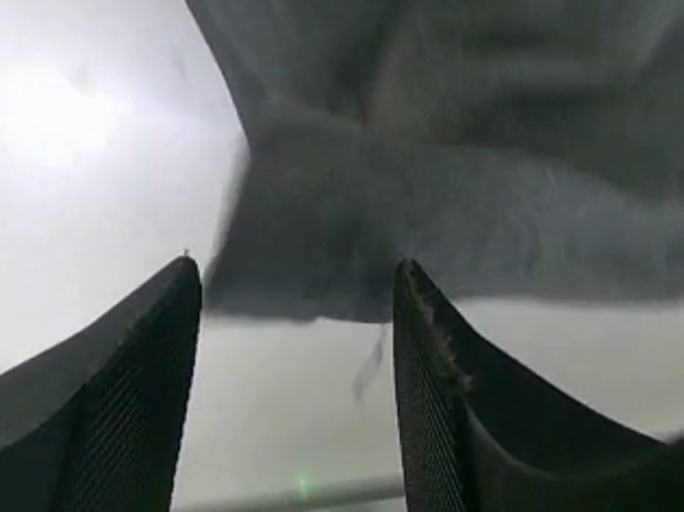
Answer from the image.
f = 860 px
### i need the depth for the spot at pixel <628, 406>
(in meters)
0.346 m

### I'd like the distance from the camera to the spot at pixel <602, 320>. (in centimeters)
31.6 cm

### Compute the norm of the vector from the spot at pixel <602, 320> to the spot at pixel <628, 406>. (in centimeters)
5.1 cm

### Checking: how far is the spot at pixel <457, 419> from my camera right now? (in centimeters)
8.3 cm

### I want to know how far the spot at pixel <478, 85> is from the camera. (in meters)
0.247 m

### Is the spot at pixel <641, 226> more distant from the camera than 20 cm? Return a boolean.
true

